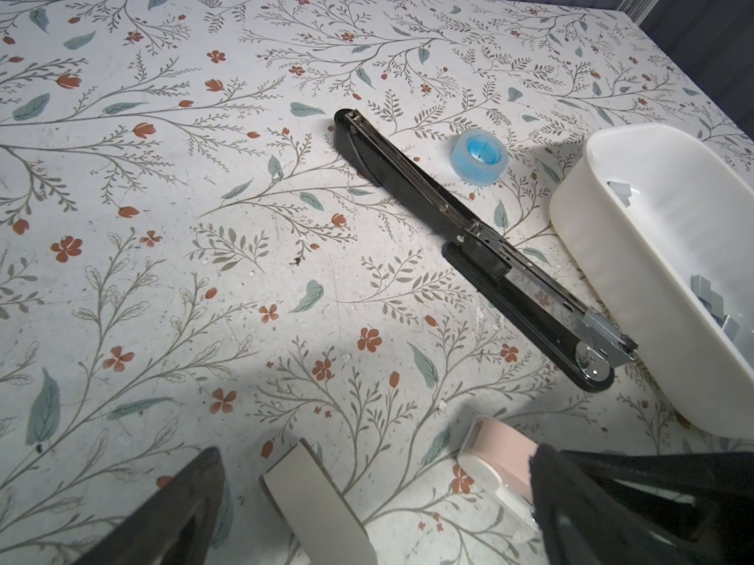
Query: Based on the image, is the blue tape roll less than 20 mm across?
(1) No
(2) Yes
Result: (1) No
Query: Keeping the blue tape roll where it is, which way must the white tub at pixel <694, 224> be moved to reach it, right or left?
(1) left
(2) right
Result: (1) left
